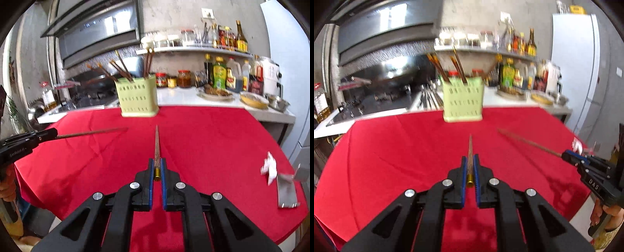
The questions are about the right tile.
Weighing the spot at pixel (478,118) against the spot at pixel (450,39) for camera distance, the nearer is the spot at pixel (478,118).
In the real scene, the spot at pixel (525,64) and the spot at pixel (433,137) are separated by 89.5 cm, point to point.
The distance separating the spot at pixel (450,39) and the spot at pixel (478,118) is roughly 58.2 cm.
The depth at the spot at pixel (416,88) is 73.9 cm.
From the look of it, the spot at pixel (412,77) is 55.3 cm from the camera.
The camera's distance to the spot at pixel (492,58) comes out to 79.1 cm.
The z-distance from the camera to the spot at pixel (525,64) is 77.7 cm.
